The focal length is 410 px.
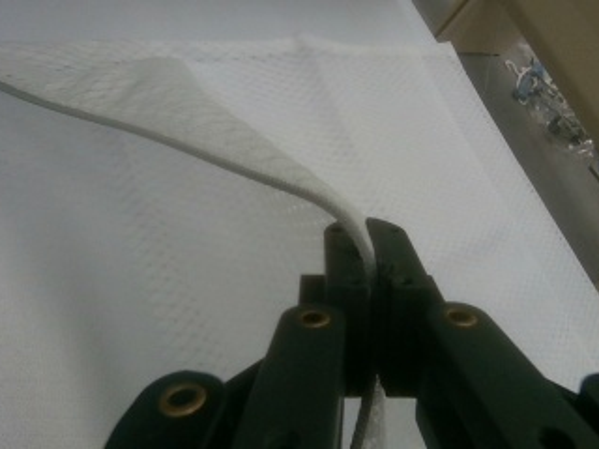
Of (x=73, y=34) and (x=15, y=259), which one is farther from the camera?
(x=73, y=34)

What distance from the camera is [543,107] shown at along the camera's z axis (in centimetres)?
176.3

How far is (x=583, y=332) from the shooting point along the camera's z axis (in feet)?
1.030

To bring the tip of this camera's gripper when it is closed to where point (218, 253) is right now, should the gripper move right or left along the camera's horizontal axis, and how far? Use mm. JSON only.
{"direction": "left", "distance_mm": 59}

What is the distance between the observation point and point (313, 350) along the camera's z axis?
6.3 centimetres

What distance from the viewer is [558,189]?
1.715 metres

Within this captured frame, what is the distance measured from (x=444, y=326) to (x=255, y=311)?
16.0 centimetres

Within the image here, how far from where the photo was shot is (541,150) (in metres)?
1.785

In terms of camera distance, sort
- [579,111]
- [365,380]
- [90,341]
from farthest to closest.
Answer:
[579,111], [90,341], [365,380]

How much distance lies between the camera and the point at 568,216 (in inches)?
65.39

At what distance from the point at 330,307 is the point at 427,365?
0.020 meters

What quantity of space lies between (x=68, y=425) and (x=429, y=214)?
246 mm

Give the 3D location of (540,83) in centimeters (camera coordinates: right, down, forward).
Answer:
(106.3, -62.5, 172.7)

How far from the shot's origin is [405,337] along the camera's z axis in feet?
0.258

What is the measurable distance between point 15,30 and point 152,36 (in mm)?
72

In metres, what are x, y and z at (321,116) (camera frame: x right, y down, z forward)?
(0.016, -0.078, 0.294)

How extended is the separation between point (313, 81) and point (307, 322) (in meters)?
0.264

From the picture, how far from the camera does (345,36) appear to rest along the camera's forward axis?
344 mm

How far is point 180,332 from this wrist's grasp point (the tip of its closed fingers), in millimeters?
122

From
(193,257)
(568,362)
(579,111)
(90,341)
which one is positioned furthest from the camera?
(579,111)

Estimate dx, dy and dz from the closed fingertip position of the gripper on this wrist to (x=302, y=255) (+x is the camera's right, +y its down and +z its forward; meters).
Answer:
(-0.013, 0.012, 0.130)

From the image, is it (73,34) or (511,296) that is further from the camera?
(511,296)

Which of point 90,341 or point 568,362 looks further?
point 568,362

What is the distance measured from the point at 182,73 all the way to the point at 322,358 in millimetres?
238

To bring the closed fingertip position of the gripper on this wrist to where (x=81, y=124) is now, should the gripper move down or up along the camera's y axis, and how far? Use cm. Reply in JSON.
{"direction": "up", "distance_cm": 5.9}

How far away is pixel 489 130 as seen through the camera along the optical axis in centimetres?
37.6

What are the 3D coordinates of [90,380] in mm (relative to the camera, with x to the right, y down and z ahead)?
(-88, 66, 177)
